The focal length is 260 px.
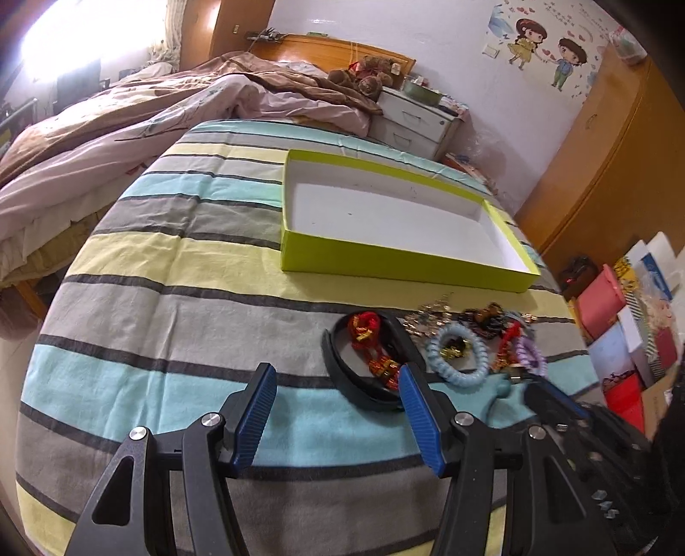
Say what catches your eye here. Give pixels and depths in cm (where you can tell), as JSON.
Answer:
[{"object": "striped bedspread", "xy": [180, 274], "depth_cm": 15.1}, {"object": "black bracelet", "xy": [361, 381]}]

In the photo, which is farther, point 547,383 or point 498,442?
point 547,383

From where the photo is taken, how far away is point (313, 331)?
15.9 centimetres

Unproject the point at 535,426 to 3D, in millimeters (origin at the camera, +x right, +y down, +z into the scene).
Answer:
(66, 43, 62)

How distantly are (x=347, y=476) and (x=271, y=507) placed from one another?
0.041m

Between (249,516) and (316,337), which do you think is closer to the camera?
(249,516)

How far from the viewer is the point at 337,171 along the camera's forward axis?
0.884ft

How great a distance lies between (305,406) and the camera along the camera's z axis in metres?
0.129

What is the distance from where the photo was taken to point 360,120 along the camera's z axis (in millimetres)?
1035

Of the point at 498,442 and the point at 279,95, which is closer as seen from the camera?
the point at 498,442

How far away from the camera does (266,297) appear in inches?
6.43

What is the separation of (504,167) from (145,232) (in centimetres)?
180.4

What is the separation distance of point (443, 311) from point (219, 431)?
0.168 m

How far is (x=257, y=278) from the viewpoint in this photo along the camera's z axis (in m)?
0.169

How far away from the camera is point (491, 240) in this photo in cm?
31.1

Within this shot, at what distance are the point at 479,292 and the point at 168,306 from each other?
0.259m

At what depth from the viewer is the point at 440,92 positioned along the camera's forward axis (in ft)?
3.864

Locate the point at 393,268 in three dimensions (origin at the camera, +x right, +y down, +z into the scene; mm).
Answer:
(39, -23, 191)
